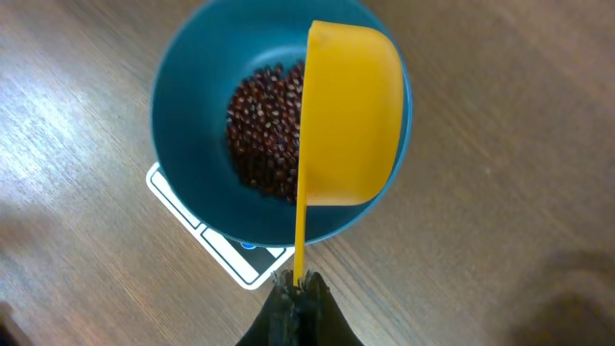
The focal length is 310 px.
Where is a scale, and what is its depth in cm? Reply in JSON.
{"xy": [248, 260], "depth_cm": 28.8}
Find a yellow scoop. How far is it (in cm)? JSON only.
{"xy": [353, 80], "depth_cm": 9.2}
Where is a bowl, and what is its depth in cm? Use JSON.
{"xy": [242, 35], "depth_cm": 23.0}
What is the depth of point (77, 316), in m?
0.34
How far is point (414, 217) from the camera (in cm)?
28.4
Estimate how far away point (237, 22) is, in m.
0.22
